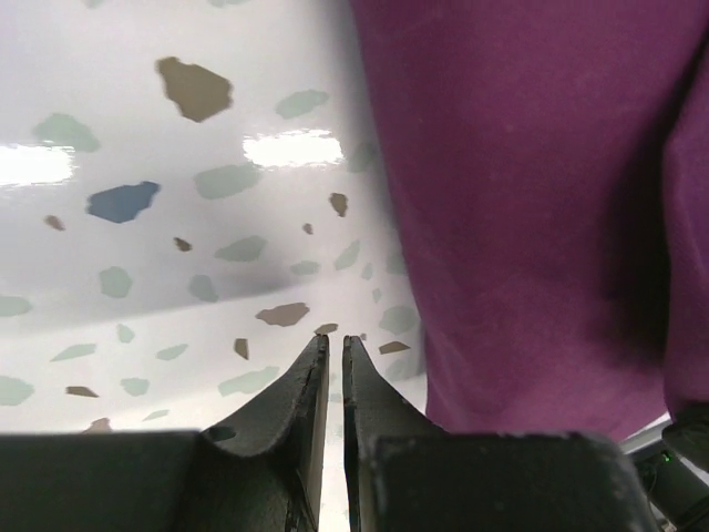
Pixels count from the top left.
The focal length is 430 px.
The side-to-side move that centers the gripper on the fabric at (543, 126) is 5.0 cm to the right.
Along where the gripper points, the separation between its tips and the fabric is 1.0 cm.
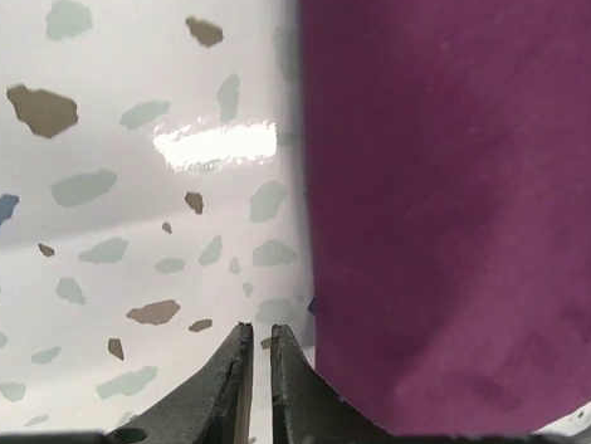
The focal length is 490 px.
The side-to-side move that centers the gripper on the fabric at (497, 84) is 7.0 cm to the right.
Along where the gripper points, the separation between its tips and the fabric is 5.2 cm.
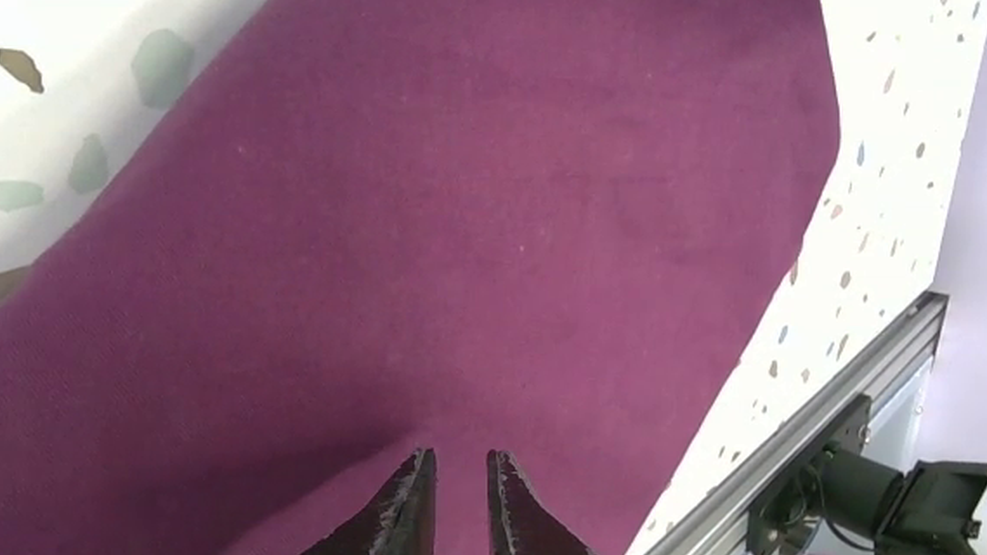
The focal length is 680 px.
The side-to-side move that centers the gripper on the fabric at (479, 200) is 0.4 cm to the right.
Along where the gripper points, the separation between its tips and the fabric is 5.2 cm.
